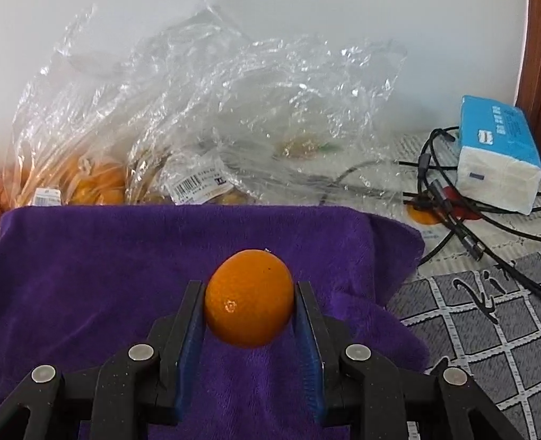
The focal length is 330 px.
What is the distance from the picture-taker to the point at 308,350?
8.4cm

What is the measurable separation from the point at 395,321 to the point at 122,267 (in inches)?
8.32

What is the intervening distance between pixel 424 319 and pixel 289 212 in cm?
12.3

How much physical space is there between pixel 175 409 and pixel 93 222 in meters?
0.243

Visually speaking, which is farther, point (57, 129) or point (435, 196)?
point (57, 129)

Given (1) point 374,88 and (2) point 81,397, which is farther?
(1) point 374,88

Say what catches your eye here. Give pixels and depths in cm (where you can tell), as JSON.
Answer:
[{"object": "purple towel", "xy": [116, 271], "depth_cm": 24.9}, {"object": "checked grey cloth", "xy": [535, 324]}]

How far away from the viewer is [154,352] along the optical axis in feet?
0.251

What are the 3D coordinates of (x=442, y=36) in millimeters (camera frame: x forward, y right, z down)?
(308, 210, -216)

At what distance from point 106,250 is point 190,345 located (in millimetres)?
215

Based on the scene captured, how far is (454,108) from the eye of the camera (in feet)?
1.195

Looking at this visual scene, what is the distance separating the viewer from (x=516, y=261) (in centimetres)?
22.0

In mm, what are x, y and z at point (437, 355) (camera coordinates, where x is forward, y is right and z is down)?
(177, 108, 87)

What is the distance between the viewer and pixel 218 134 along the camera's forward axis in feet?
0.970

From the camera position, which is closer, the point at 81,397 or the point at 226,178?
the point at 81,397

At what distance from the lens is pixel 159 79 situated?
0.959ft

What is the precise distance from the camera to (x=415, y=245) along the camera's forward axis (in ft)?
0.745

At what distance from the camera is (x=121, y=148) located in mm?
320
